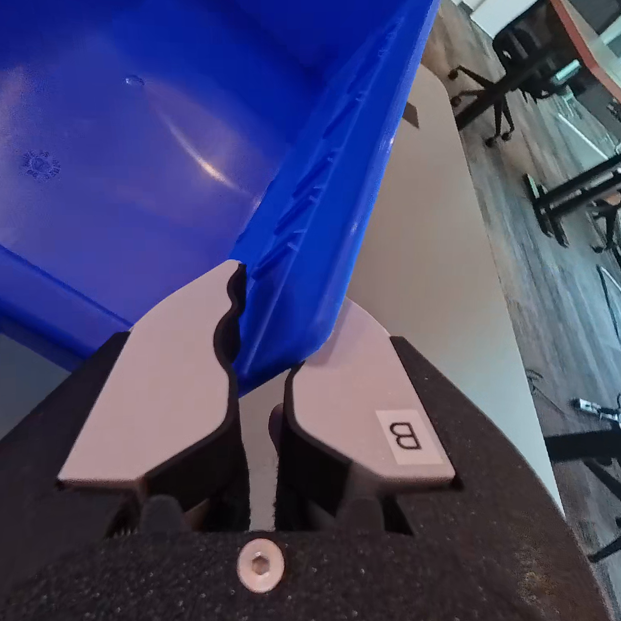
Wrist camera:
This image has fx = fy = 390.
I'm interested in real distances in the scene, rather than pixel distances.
* **distance between the spot at pixel (509, 29) and the spot at pixel (1, 403):** 339.5cm
* **est. distance the spot at pixel (118, 50) to the spot at pixel (350, 370):** 22.4cm
* **further back: the spot at pixel (350, 370) or the spot at pixel (509, 29):** The spot at pixel (509, 29)
* **the spot at pixel (118, 50) z distance from camera:** 19.9cm
* **the spot at pixel (543, 202) camera distance:** 292.3cm
